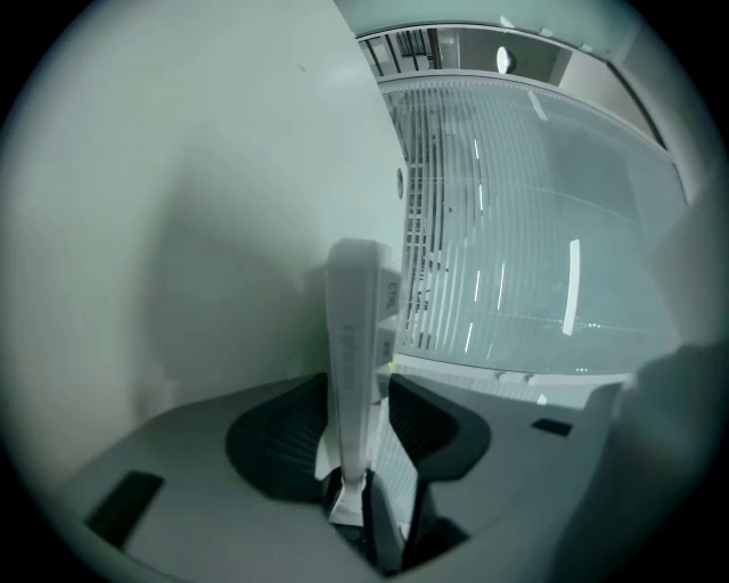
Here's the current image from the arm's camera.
The direct distance between the surface at (313,388) and the surface at (406,396) works out to 2 inches.
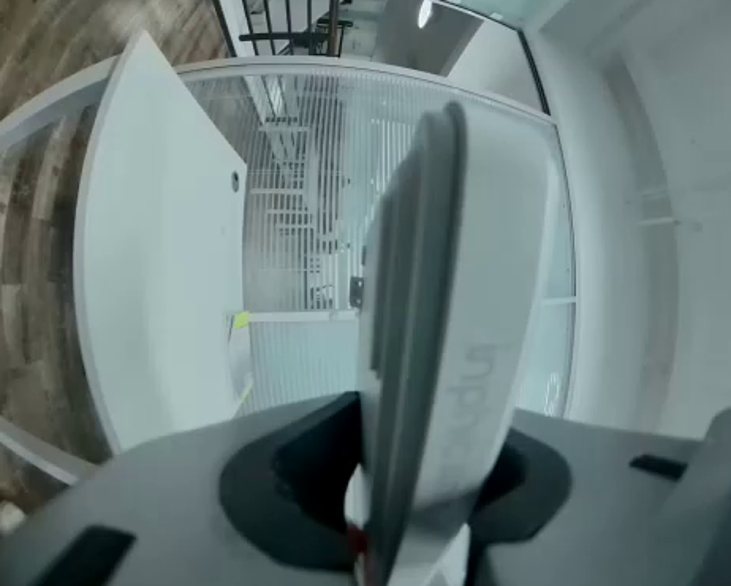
The direct distance between the surface at (314,453) and the surface at (548,303) works out to 45 inches.
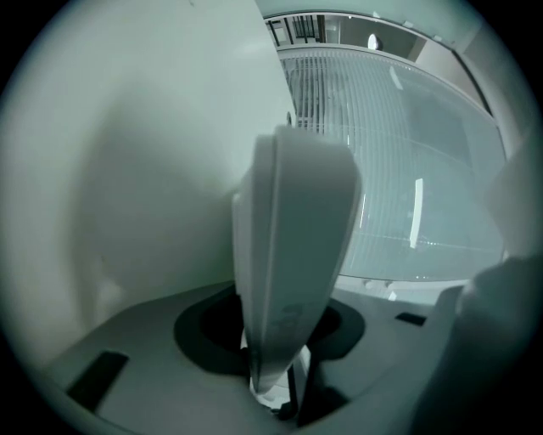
The direct distance between the surface at (351,274) and the surface at (378,273) works out to 4 inches.
